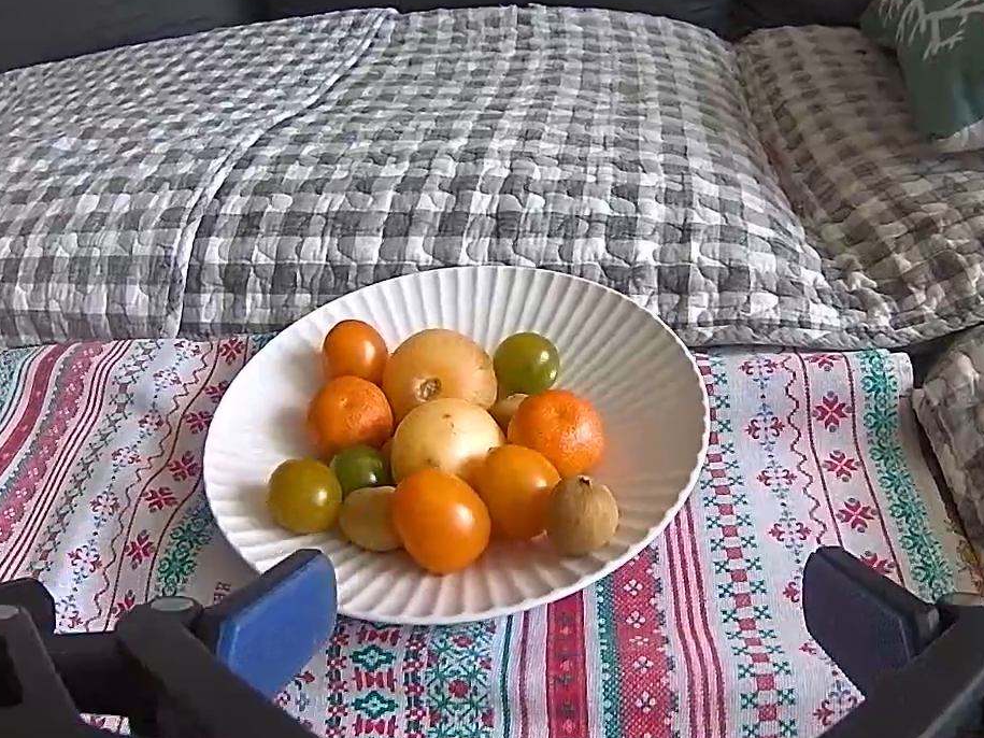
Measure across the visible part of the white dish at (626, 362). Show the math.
True size: about 20.6 cm
Edge pixels: (204, 480), (706, 409)
Apparent size = sqrt((706 - 204)^2 + (480 - 409)^2) = 507 px
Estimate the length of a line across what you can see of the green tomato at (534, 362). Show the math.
True size: about 2.9 cm
Edge pixels: (494, 364), (559, 362)
Apparent size = sqrt((559 - 494)^2 + (364 - 362)^2) = 65 px
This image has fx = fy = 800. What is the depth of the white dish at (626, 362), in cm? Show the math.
Depth = focal length * true size / apparent size = 800 * 20.6 / 507 = 32.5 cm
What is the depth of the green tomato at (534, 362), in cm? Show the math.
Depth = focal length * true size / apparent size = 800 * 2.9 / 65 = 35.7 cm
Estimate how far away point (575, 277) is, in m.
0.39
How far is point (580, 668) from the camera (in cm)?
26.2
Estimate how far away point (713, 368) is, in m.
0.37
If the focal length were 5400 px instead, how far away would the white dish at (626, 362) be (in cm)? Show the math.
Depth = focal length * true size / apparent size = 5400 * 20.6 / 507 = 219.4 cm
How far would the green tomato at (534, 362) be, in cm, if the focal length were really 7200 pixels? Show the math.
Depth = focal length * true size / apparent size = 7200 * 2.9 / 65 = 321.2 cm
